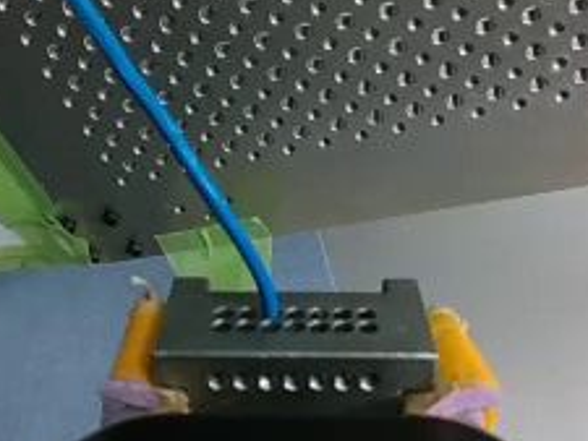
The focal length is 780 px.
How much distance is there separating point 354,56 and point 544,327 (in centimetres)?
53.3

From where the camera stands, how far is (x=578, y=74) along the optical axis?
377 millimetres

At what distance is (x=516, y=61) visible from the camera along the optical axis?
37.3 cm

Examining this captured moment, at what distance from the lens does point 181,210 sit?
18.41 inches

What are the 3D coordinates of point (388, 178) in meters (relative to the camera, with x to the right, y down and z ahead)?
(0.052, -0.023, 0.437)

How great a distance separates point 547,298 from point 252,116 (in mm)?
518

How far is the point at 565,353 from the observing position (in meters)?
0.812

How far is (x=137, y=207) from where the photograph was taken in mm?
466

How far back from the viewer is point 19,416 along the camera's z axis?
682mm

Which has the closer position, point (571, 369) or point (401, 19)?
point (401, 19)

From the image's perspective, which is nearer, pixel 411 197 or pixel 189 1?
pixel 189 1

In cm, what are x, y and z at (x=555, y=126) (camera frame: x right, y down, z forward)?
(13.3, -4.8, 40.2)

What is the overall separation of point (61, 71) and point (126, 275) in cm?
27.6

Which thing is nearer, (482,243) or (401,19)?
(401,19)

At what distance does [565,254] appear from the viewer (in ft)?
2.678

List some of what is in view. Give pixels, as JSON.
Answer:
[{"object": "blue cable", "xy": [121, 63]}, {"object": "grey connector", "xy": [291, 364]}]

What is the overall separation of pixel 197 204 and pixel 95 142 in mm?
70

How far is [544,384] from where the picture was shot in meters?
0.809
